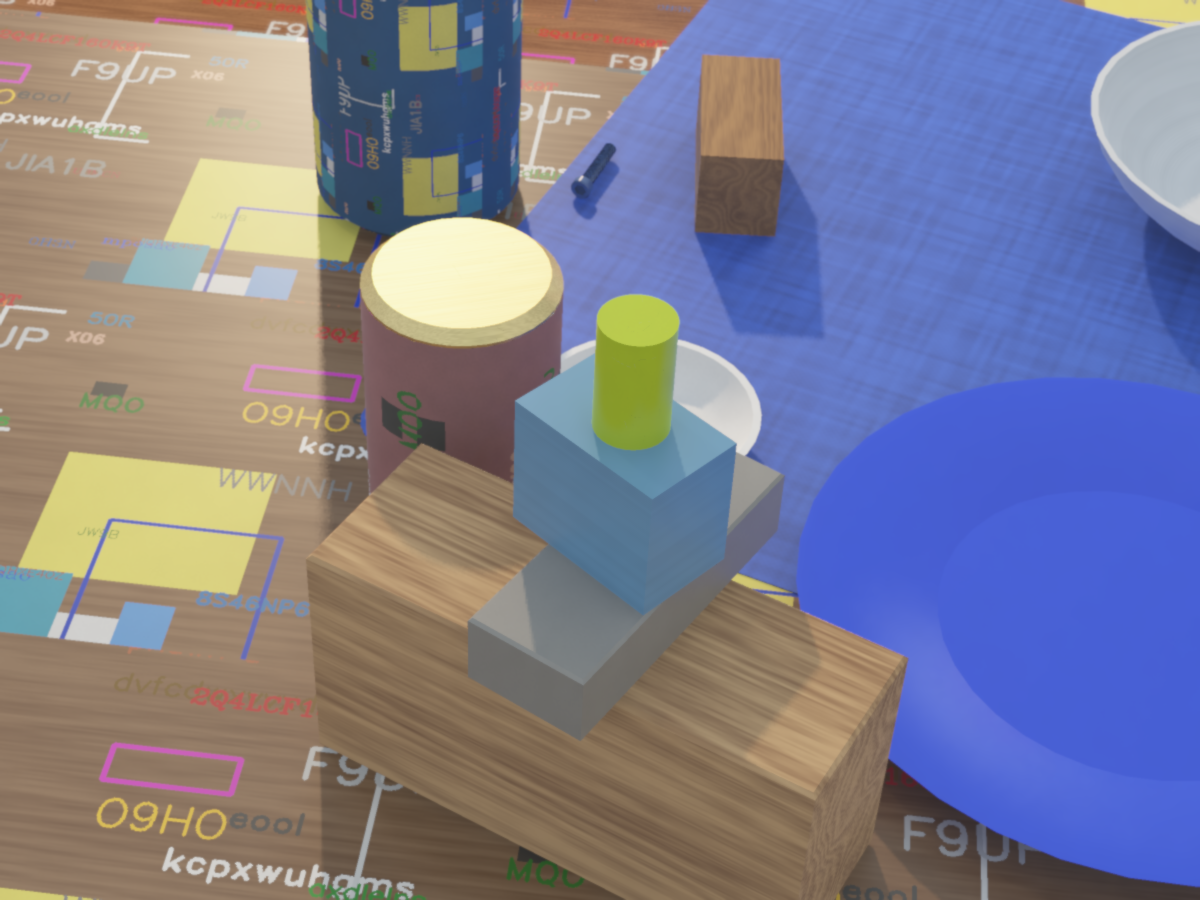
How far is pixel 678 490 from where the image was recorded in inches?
22.46

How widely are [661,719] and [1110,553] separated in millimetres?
246

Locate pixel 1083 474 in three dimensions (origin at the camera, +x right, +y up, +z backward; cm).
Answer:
(18.2, -0.9, -80.2)

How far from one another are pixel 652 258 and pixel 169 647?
0.283 metres

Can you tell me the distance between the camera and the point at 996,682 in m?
0.726

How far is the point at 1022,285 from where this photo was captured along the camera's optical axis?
2.944 feet

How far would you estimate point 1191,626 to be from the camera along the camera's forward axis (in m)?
0.749

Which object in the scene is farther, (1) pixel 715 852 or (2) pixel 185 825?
(2) pixel 185 825

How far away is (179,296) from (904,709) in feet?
1.153

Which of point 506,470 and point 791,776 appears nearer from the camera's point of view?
point 791,776

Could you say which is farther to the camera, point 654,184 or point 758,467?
point 654,184

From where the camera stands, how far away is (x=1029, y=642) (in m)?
0.740

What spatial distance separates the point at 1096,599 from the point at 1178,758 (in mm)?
73

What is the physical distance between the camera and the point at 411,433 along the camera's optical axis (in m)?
0.698

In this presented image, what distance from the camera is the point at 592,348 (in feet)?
2.725

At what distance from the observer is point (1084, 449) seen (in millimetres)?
807

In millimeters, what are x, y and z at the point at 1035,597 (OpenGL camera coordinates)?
(154, -52, -757)
